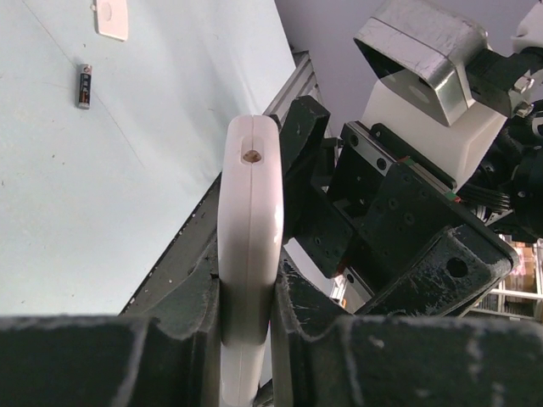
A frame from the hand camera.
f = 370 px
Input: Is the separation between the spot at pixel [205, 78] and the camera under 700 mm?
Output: Yes
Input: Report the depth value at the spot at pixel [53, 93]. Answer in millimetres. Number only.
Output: 320
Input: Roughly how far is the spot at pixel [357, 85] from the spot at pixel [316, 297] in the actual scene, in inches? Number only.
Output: 29.7
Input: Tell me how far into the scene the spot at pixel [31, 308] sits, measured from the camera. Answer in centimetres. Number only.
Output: 30.9
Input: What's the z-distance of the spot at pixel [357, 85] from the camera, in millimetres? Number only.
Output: 772
